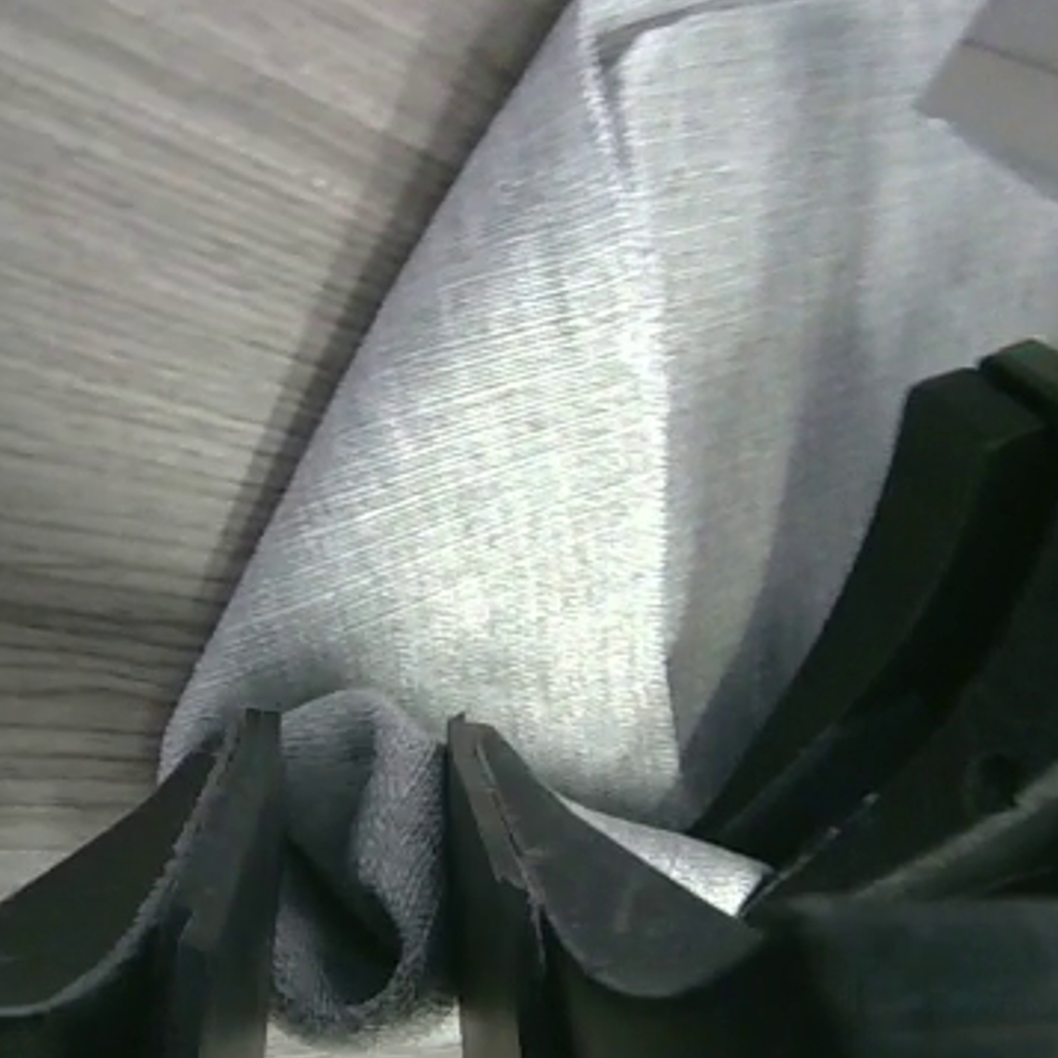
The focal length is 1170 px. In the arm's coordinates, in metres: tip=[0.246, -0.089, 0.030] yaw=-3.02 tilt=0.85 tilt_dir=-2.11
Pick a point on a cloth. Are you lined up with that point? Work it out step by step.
Cloth: at (570, 520)
Going straight down, the gripper lands at: (358, 744)
Error right in the picture ≈ 0.045 m
Error up in the picture ≈ 0.023 m
Picture right, in the arm's axes = (cos(yaw), sin(yaw)) = (cos(-3.02), sin(-3.02)) = (-0.993, -0.121)
Picture up, in the arm's axes = (-sin(yaw), cos(yaw)) = (0.121, -0.993)
Move = error right × picture right + error up × picture up = 0.045 × (-0.993, -0.121) + 0.023 × (0.121, -0.993) = (-0.042, -0.028) m
Goal = tip + move = (0.246, -0.089) + (-0.042, -0.028) = (0.204, -0.117) m
Distance to move = √((-0.042)² + (-0.028)²) = 0.050 m
Lined up (within 0.02 m)? 0.050 ≥ 0.02, so no
